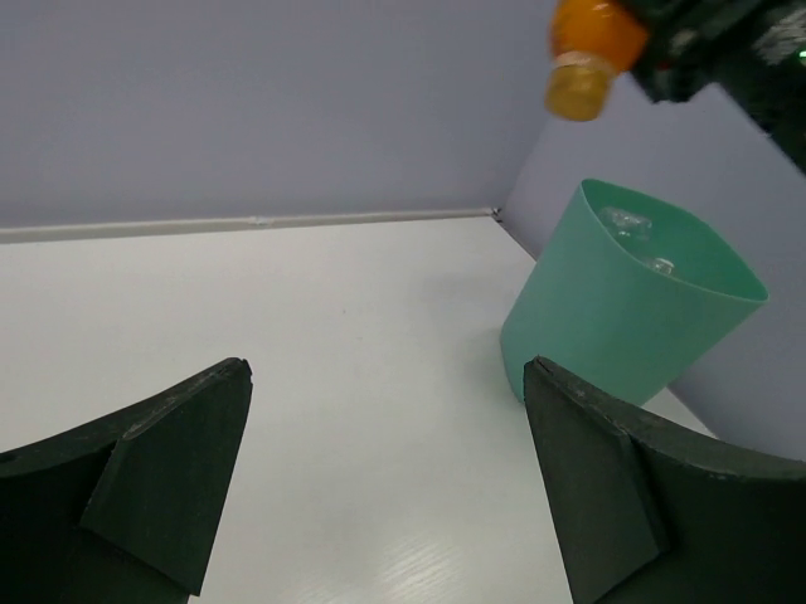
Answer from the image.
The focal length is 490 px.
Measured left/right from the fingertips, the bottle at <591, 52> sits 0.121 metres right.
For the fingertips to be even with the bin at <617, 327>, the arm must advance 0.218 metres.
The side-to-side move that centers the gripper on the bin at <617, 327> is 0.222 metres right.
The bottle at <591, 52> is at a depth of 0.303 metres.
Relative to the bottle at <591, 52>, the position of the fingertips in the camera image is lower.
